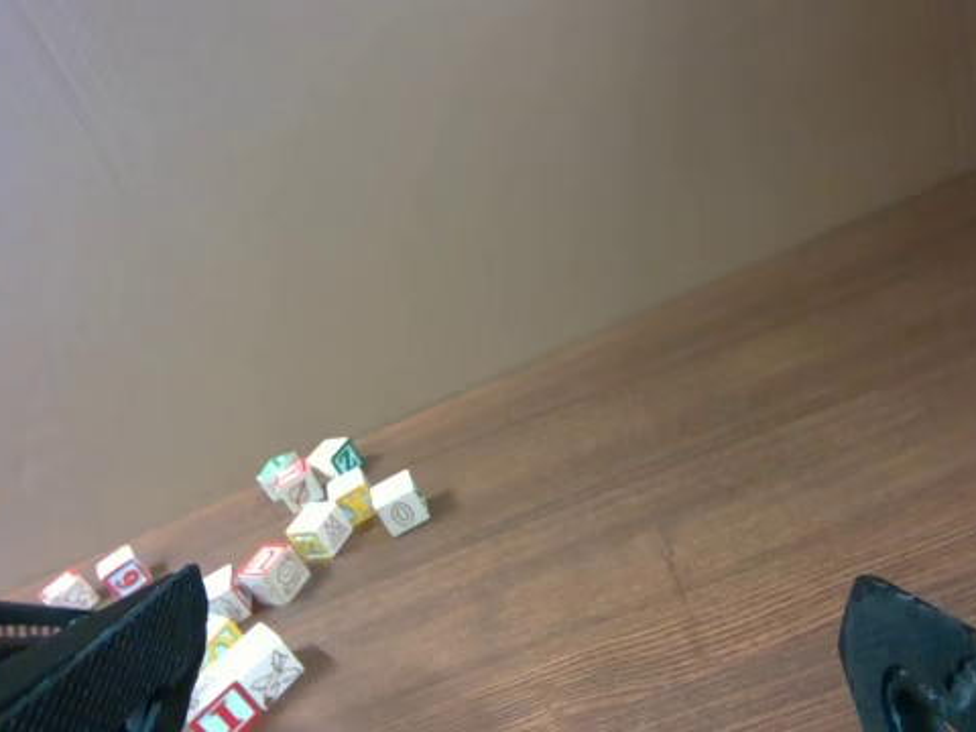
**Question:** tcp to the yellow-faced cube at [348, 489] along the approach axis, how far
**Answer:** 34.1 cm.

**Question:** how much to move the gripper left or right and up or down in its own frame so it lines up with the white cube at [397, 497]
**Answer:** 9.1 cm to the left, then 20.4 cm down.

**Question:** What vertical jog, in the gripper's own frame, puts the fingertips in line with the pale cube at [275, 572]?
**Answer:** 24.4 cm down.

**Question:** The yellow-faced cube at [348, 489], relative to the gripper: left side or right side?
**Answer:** Left.

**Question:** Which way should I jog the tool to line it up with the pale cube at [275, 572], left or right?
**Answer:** Left.

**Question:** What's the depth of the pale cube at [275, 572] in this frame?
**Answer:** 44.8 cm.

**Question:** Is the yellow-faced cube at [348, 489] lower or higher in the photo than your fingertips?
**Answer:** Higher.

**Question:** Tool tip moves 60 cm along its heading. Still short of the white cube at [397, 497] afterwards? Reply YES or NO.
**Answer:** NO.

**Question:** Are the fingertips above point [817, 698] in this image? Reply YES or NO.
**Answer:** YES.

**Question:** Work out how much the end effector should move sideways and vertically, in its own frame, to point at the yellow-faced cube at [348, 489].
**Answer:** 13.5 cm to the left, then 22.1 cm down.

